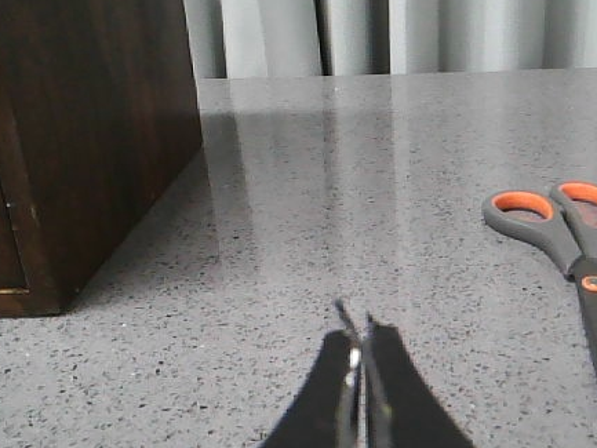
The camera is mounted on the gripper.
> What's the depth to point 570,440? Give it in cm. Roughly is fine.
22 cm
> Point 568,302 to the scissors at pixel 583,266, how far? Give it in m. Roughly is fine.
0.02 m
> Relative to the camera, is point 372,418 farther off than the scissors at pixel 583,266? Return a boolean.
false
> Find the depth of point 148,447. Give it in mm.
244 mm
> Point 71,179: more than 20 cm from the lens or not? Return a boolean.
true
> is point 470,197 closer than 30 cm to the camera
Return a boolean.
false
